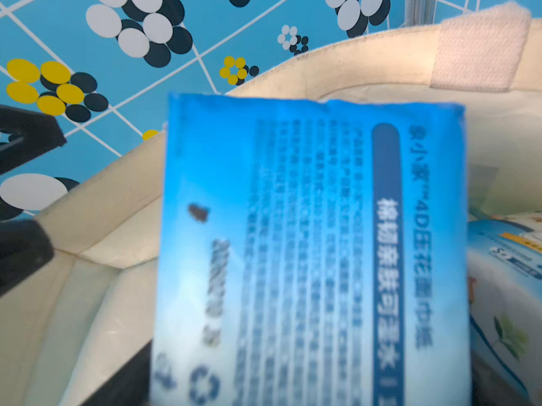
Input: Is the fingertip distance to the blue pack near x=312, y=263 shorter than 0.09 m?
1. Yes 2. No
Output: 1.
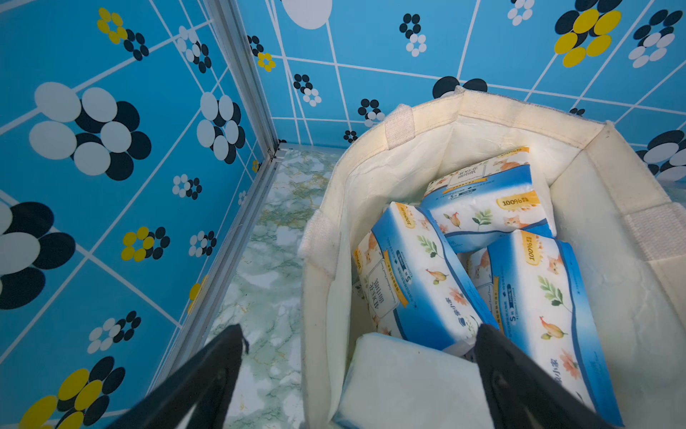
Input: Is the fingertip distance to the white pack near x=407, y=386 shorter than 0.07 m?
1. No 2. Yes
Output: 1.
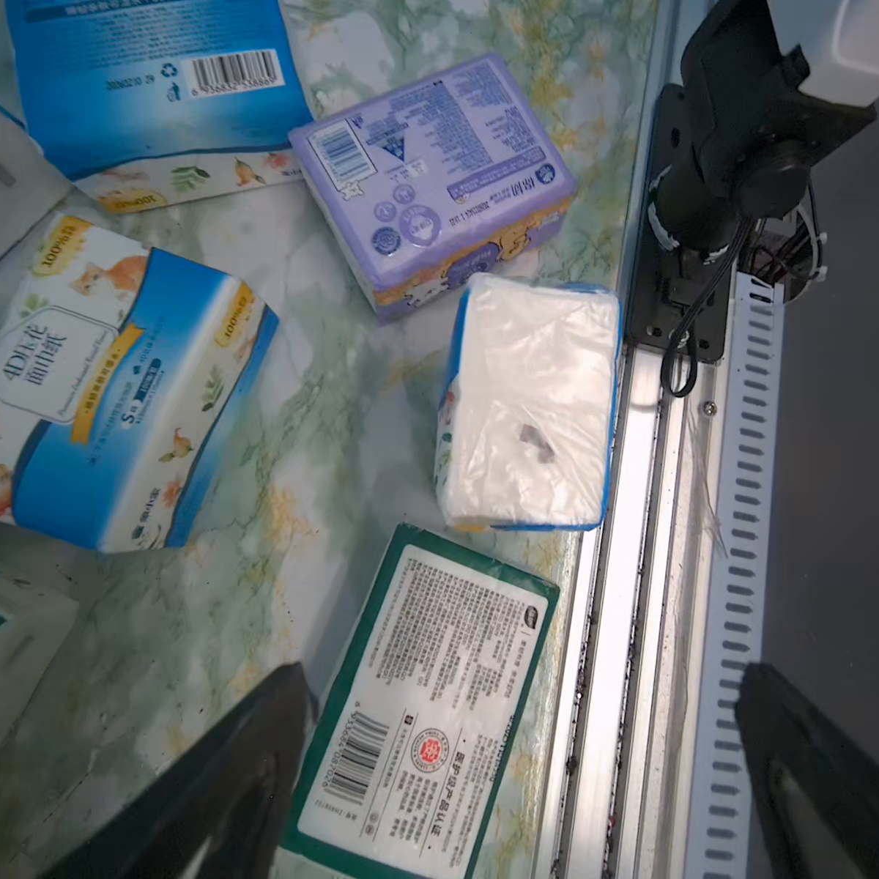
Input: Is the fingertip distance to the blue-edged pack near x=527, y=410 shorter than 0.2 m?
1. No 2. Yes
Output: 2.
